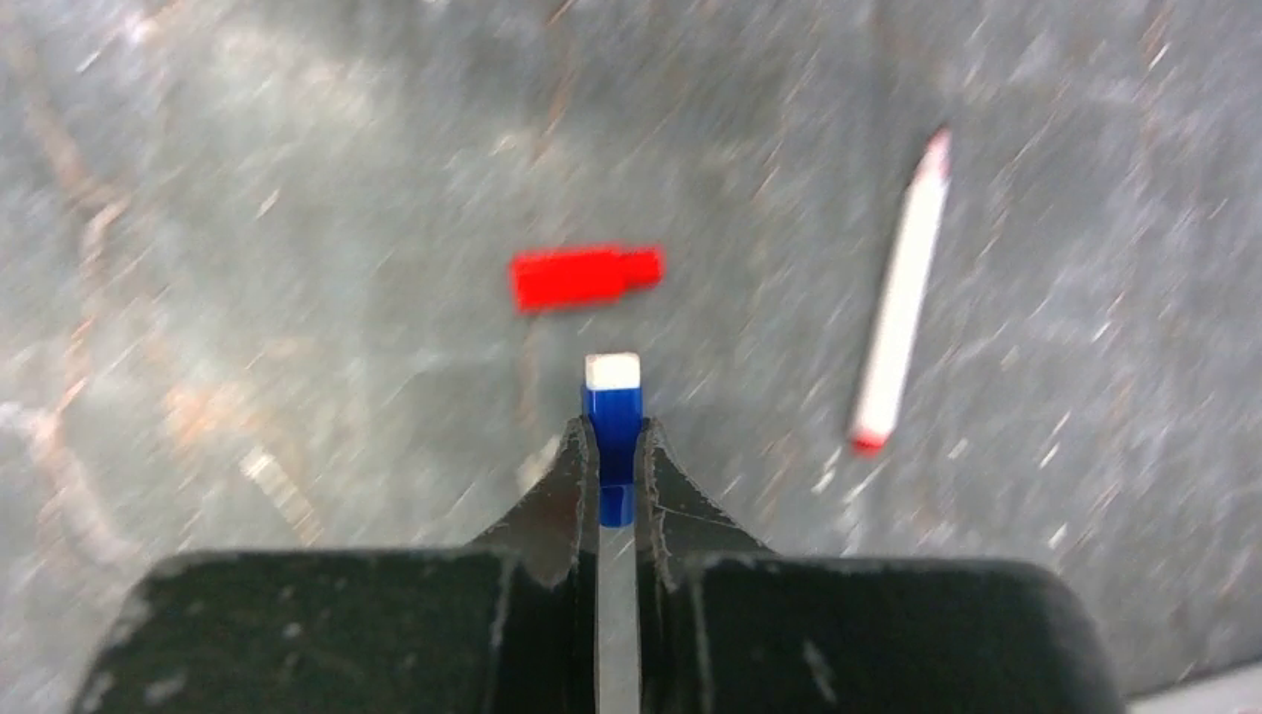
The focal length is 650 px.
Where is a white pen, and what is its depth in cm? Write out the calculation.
Pixel: (926, 192)
Edges: (867, 454), (940, 130)
Span in the image = √((940 − 867)² + (454 − 130)²) = 332 px
Physical span ≈ 8.6 cm
Distance = focal length × physical span ÷ span in the image = 650 × 8.6 ÷ 332 = 16.8 cm
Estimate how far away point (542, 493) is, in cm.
10.0
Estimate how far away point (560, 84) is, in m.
0.146
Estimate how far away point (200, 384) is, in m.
0.136
